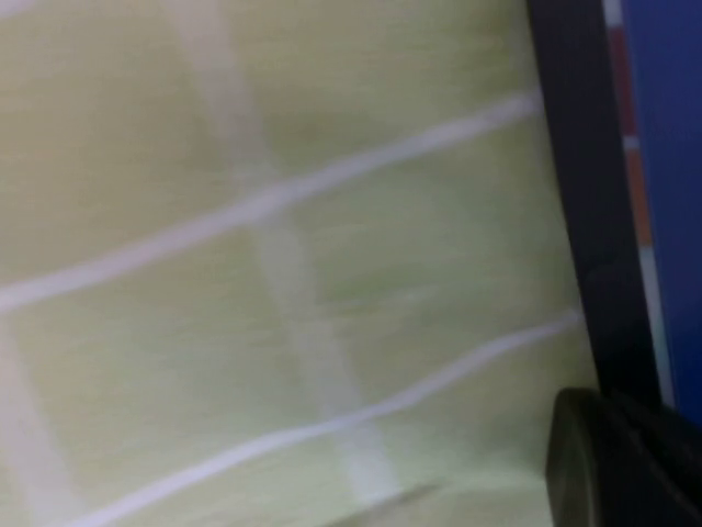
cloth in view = Yes.
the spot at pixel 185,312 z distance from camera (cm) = 12.8
